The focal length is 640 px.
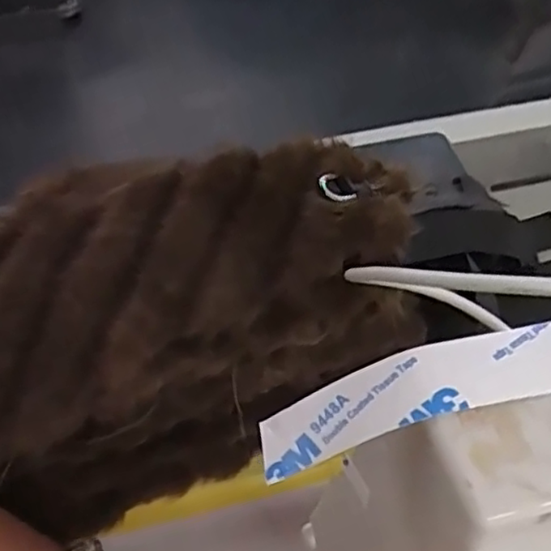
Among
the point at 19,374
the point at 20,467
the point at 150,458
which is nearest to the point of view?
the point at 19,374

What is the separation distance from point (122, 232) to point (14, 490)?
0.140 m

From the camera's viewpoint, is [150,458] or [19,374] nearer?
[19,374]

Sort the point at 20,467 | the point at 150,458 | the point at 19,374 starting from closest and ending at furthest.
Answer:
the point at 19,374 → the point at 20,467 → the point at 150,458

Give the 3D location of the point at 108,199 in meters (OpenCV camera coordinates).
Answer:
(-0.084, -0.038, 0.322)

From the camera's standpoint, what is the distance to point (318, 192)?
350 millimetres

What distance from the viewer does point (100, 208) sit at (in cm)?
31.7

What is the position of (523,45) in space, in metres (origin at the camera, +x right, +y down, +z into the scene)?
(0.732, -0.678, 2.219)

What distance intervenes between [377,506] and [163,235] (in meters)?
0.190

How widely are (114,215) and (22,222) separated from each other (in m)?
0.044

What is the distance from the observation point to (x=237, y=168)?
0.339 meters

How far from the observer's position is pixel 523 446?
12.5 centimetres

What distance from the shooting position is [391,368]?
13.5 cm

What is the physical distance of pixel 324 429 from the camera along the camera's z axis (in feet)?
0.443

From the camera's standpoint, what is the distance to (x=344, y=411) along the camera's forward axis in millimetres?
134

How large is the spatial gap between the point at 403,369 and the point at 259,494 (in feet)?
0.806

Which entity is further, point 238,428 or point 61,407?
point 238,428

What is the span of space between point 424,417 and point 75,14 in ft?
6.486

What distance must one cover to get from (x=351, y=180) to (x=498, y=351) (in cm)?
23.2

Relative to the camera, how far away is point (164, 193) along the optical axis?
32.4cm

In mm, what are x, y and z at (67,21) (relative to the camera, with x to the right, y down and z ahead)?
(-584, -698, 1852)

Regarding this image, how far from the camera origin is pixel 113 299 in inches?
11.31

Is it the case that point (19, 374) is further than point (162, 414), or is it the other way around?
point (162, 414)
